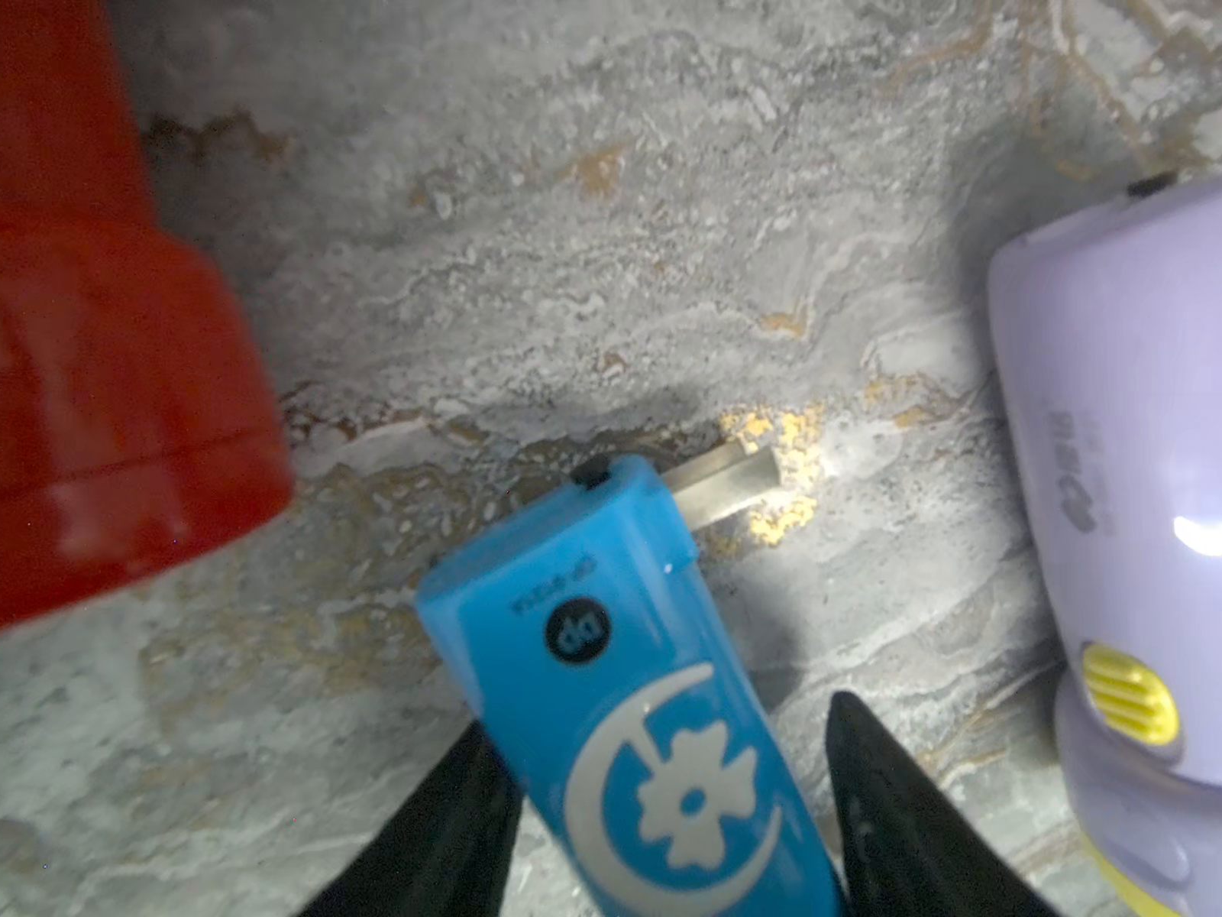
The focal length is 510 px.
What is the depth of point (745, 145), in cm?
7.9
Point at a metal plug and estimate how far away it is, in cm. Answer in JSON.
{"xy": [720, 484], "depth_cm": 8.8}
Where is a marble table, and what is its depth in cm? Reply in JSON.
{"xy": [589, 238], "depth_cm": 7.8}
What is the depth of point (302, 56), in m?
0.07
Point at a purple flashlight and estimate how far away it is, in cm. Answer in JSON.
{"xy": [1169, 476], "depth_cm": 7.3}
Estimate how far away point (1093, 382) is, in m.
0.08
